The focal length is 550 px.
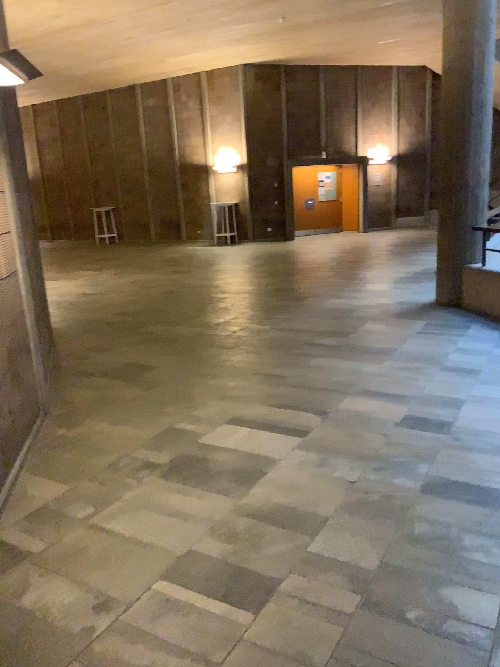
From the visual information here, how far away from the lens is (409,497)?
8.80ft

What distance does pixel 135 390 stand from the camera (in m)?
4.37

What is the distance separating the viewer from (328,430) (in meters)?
3.50

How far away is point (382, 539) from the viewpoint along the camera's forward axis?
7.80 ft

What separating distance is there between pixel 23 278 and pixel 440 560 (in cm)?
287

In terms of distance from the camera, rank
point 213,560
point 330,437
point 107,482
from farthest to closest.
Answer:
point 330,437, point 107,482, point 213,560

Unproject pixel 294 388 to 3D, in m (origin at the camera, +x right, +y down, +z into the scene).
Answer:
(0.35, 0.48, 4.26)

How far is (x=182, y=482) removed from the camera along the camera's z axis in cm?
296

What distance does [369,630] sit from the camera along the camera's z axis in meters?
1.90

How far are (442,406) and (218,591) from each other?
2193mm

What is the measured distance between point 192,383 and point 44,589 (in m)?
2.40

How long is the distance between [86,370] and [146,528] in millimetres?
2580

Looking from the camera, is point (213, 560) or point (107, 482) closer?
point (213, 560)

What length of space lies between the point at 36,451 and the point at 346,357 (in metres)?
2.67

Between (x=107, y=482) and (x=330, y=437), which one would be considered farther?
(x=330, y=437)

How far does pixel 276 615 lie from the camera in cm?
199

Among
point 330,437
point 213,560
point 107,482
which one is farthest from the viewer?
point 330,437

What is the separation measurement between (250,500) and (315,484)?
356 millimetres

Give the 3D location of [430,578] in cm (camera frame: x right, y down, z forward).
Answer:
(69, 97, 212)

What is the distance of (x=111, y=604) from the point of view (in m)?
2.09

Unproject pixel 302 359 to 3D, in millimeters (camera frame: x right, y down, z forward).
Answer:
(471, 295, 4902)

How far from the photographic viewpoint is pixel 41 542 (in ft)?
8.22
